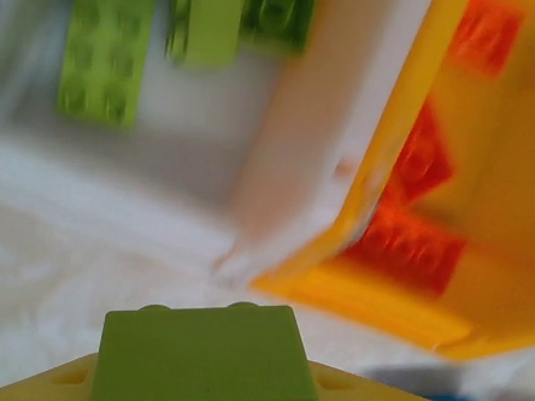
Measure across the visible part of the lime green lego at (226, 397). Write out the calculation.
Real span ~ 3.3 cm
Endpoints: (90, 397), (316, 397)
Span in pixels = 316 - 90 = 226 px
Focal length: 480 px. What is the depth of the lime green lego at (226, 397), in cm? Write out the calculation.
Depth = focal length * real span / span in pixels = 480 * 3.3 / 226 = 7.0 cm
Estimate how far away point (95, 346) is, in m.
0.222
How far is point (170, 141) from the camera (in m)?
0.214
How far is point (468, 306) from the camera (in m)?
0.221
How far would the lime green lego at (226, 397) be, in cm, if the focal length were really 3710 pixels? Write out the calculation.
Depth = focal length * real span / span in pixels = 3710 * 3.3 / 226 = 54.2 cm
